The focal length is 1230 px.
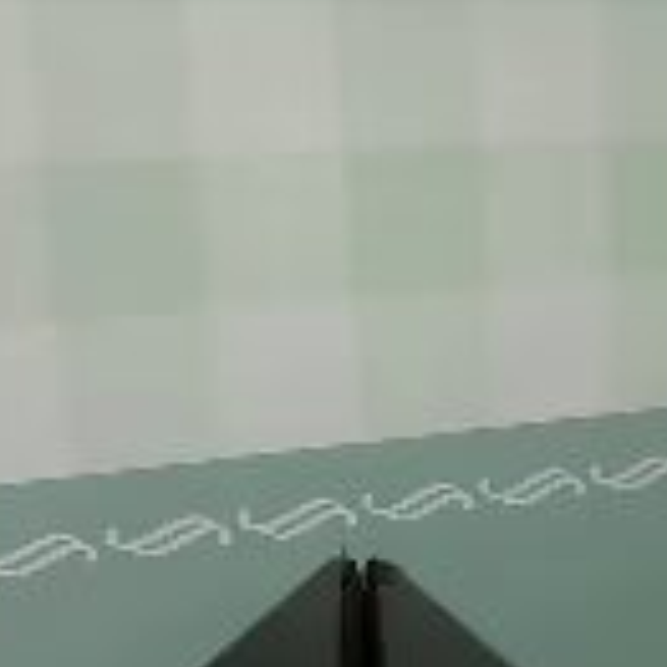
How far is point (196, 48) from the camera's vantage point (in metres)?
0.316

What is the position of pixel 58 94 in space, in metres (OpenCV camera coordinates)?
(-0.067, -0.058, 0.307)

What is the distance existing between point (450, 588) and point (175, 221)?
126mm

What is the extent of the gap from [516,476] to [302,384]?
69mm

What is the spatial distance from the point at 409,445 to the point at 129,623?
0.088 metres

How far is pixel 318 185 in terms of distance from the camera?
326 mm

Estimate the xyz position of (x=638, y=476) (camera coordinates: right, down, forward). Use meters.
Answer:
(0.090, 0.042, 0.356)

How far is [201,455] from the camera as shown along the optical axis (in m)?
0.319

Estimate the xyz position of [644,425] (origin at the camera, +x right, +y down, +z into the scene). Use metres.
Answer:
(0.091, 0.027, 0.356)

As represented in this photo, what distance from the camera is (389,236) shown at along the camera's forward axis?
1.089 feet

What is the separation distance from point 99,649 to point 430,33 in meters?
0.184

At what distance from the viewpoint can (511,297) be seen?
342mm

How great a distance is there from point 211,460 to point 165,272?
0.164 ft

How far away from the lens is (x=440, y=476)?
1.110ft

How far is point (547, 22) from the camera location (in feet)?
1.125

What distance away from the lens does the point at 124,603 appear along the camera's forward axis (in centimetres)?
31.4

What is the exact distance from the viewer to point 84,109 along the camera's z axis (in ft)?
1.012

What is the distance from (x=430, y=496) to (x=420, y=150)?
0.095 metres
